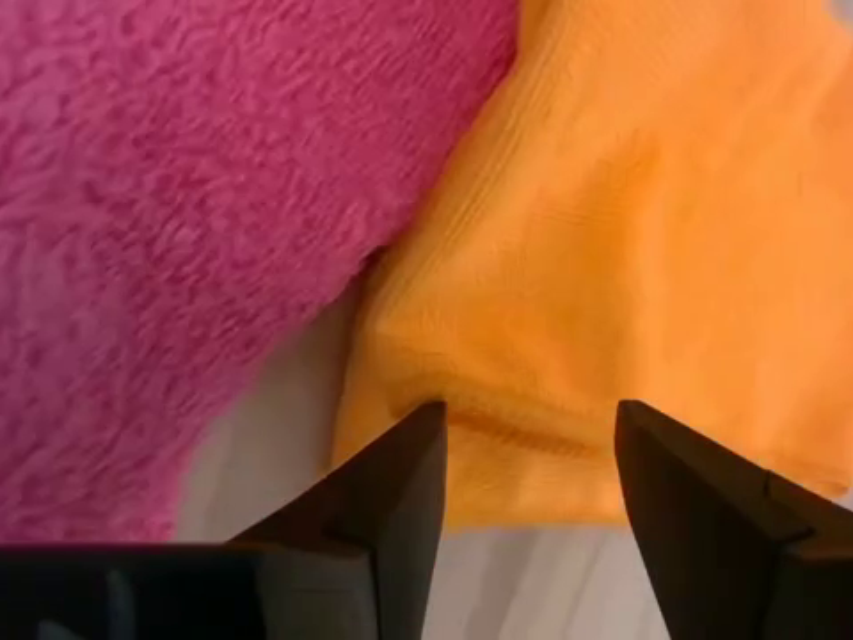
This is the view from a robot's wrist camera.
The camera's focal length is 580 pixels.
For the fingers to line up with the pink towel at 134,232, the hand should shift 0.063 m to the left.
